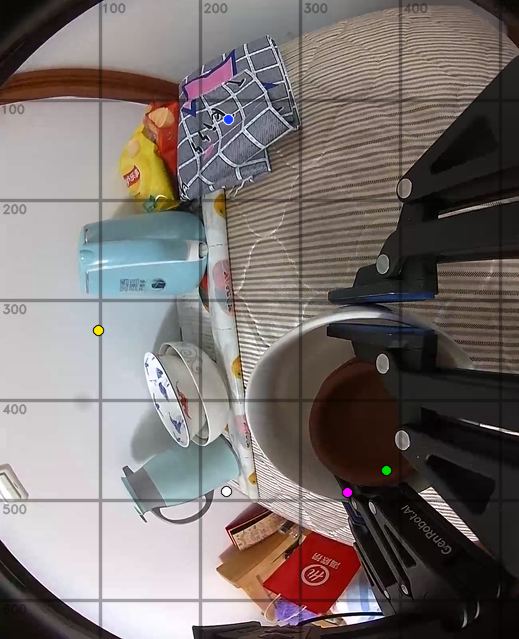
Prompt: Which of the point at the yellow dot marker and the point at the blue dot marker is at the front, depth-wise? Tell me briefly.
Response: It looks like the point at the blue dot marker is nearer.

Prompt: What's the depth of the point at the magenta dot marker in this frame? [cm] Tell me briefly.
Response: Roughly 10.9 cm from the viewpoint.

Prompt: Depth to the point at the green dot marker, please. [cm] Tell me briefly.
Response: That's 9.7 cm.

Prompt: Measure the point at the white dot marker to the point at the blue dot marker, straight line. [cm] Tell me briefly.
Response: Best guess: 88.1 cm.

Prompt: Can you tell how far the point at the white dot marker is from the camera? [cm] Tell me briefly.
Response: It's 59.8 cm away.

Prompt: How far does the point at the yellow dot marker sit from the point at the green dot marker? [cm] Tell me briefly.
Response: Somewhere around 47.9 cm.

